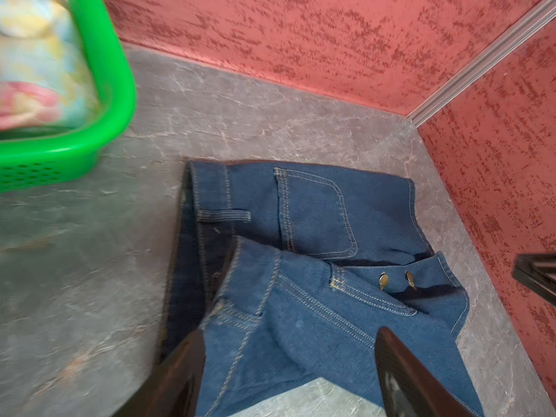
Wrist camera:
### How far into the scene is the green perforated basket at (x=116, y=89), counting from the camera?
roughly 18.9 cm

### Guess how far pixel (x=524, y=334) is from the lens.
roughly 51.3 cm

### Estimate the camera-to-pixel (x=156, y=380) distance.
roughly 7.1 cm

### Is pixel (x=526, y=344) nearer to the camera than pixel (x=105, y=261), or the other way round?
pixel (x=105, y=261)

